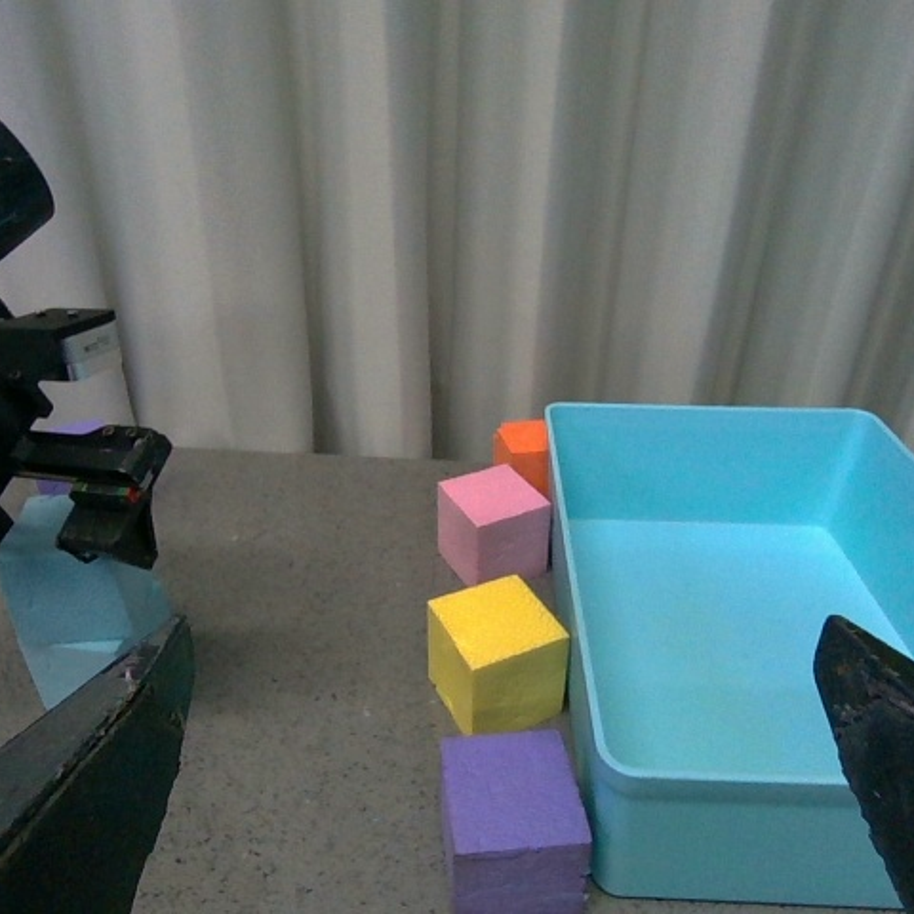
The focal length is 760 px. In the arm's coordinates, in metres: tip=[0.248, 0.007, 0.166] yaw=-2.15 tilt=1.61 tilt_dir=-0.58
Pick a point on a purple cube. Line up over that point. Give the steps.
Purple cube: at (516, 836)
Going straight down, the gripper lands: below the picture
Error right in the picture ≈ 0.022 m
Error up in the picture ≈ 0.124 m
Picture right, in the arm's axes = (cos(yaw), sin(yaw)) = (cos(-2.15), sin(-2.15)) = (-0.547, -0.837)
Picture up, in the arm's axes = (-sin(yaw), cos(yaw)) = (0.837, -0.547)
Move = error right × picture right + error up × picture up = 0.022 × (-0.547, -0.837) + 0.124 × (0.837, -0.547) = (0.092, -0.086) m
New position = tip + move = (0.248, 0.007) + (0.092, -0.086) = (0.340, -0.079) m
Distance to move = √(0.092² + (-0.086)²) = 0.126 m
Already lined up (within 0.02 m)? 0.126 ≥ 0.02, so no
